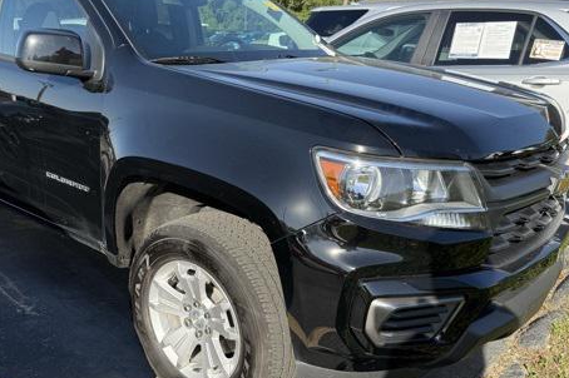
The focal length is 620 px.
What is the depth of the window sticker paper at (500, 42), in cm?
487.1
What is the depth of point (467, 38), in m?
4.984
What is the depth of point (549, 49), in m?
4.645
